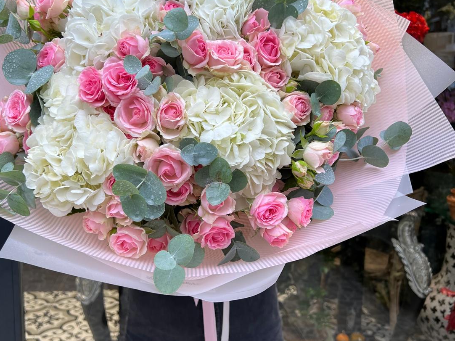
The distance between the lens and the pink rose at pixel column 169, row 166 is 79.6 cm.
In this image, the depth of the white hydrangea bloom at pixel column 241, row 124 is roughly 79.5 cm.
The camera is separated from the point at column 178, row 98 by 79.7 cm.
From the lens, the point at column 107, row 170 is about 81.4 cm away.
